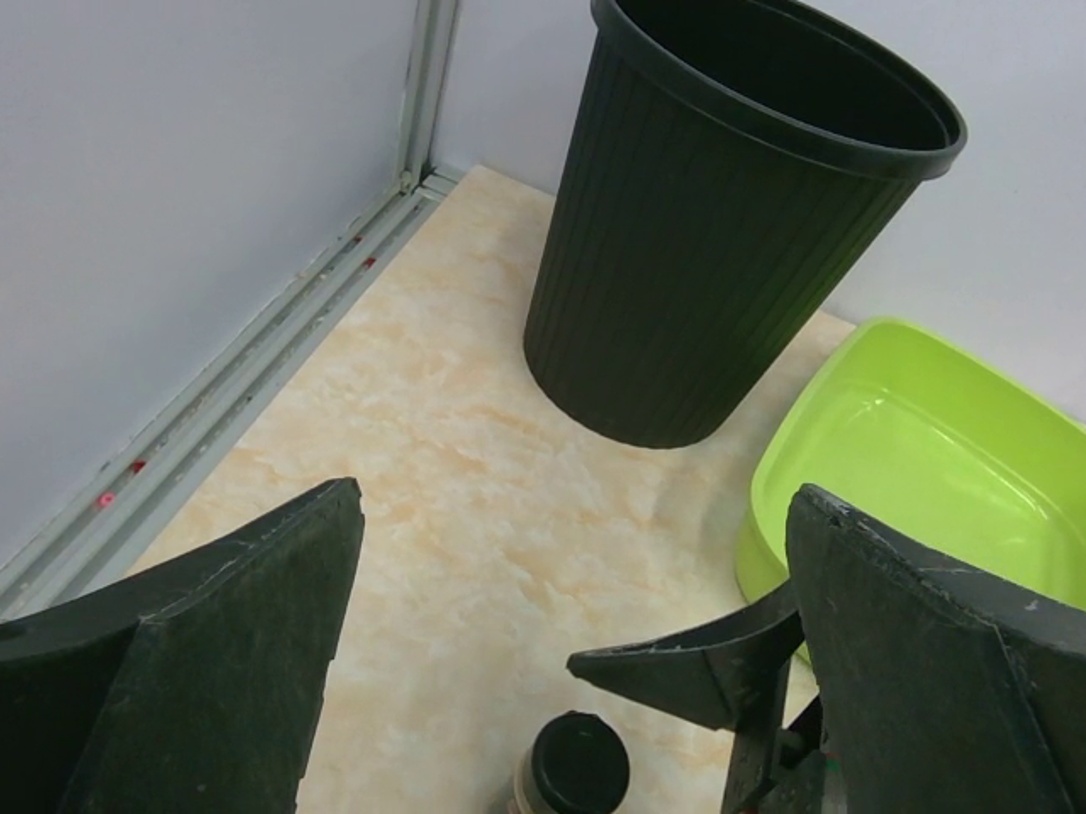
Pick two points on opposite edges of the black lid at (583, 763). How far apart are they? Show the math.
Real span ≈ 3.9 cm
Edge pixels: (531, 763), (628, 763)
Span in the image = 628 − 531 = 97 px
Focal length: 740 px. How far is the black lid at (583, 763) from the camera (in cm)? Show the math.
Distance from the camera = focal length × real span ÷ span in the image = 740 × 3.9 ÷ 97 = 29.8 cm
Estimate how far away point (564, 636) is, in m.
0.437
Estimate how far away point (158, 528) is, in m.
0.410
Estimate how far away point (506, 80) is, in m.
0.713
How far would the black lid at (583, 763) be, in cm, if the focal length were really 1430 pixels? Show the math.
Distance from the camera = focal length × real span ÷ span in the image = 1430 × 3.9 ÷ 97 = 57.5 cm
